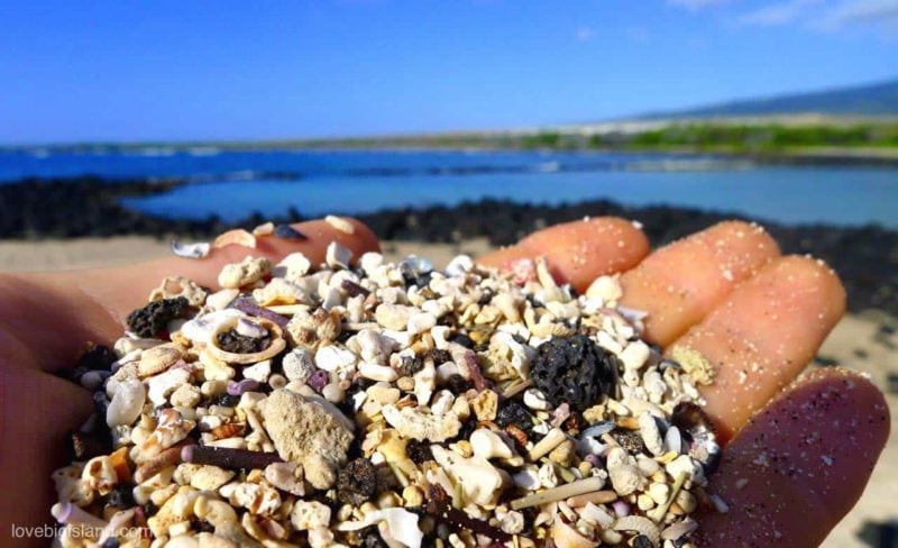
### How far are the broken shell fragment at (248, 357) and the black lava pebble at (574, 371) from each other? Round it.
~6 centimetres

